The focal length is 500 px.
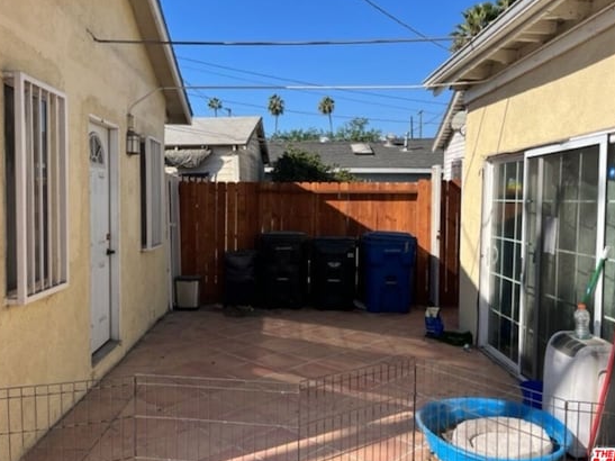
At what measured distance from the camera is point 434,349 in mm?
5969

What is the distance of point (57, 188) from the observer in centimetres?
362

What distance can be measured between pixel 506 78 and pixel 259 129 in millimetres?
12755

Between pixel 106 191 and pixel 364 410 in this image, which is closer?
pixel 364 410

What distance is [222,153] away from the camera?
14159 mm

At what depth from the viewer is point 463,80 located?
581cm

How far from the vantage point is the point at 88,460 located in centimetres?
324

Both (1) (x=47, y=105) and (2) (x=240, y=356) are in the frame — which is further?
(2) (x=240, y=356)

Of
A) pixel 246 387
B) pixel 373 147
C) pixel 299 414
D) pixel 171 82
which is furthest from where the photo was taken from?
pixel 373 147

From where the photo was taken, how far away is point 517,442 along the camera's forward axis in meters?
3.22

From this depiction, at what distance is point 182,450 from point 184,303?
15.7 ft

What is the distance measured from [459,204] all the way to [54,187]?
6.42 metres

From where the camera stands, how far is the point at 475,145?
599 cm

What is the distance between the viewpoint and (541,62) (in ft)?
14.3

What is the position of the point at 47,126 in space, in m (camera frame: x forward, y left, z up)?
(3.49, 1.84, 0.74)

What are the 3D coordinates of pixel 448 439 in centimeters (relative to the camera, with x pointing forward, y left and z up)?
(348, -95, -142)

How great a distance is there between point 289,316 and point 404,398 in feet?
11.1

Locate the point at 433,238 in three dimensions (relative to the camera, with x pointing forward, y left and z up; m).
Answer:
(8.37, -2.07, -0.14)

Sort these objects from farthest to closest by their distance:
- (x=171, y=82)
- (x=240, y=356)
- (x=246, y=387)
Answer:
(x=171, y=82) → (x=240, y=356) → (x=246, y=387)

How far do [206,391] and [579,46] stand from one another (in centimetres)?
416

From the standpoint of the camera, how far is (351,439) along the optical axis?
3625 millimetres

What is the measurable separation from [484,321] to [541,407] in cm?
199

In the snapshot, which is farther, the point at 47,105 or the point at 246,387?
the point at 246,387
